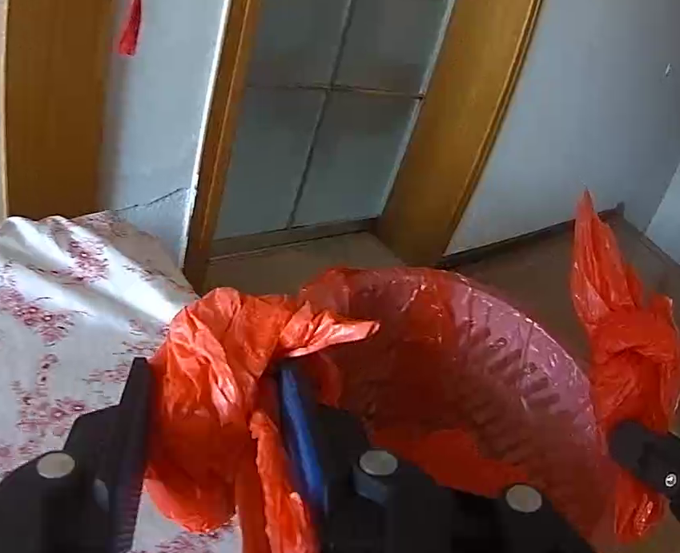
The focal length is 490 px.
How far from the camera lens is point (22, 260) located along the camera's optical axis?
284mm

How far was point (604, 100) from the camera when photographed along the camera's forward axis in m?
2.055

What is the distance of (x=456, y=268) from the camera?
1946mm

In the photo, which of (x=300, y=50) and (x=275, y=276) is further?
(x=275, y=276)

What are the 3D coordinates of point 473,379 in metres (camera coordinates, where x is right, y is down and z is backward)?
(0.137, 0.101, -0.473)

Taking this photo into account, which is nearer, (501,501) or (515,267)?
(501,501)

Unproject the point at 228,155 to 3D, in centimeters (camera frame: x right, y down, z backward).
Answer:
(-20.8, -23.3, -90.4)

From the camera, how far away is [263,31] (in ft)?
3.721

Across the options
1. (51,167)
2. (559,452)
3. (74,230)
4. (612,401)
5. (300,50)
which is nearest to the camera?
(612,401)

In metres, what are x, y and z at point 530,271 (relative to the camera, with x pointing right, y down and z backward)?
(0.910, -0.015, -2.209)

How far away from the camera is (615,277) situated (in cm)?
20.4

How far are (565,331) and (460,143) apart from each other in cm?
92.4

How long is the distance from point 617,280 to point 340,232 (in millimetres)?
1648

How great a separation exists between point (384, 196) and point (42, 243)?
64.56 inches

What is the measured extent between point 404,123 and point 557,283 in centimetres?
113.7

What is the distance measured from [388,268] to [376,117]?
1.278 meters

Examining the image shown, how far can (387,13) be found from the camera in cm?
133.9

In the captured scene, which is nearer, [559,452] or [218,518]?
[218,518]

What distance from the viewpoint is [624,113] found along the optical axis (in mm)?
2347

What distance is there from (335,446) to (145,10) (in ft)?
2.501

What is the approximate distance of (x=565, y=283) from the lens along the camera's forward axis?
2.273 metres

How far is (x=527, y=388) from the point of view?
0.441 metres

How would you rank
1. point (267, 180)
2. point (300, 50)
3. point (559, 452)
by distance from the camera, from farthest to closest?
point (267, 180)
point (300, 50)
point (559, 452)
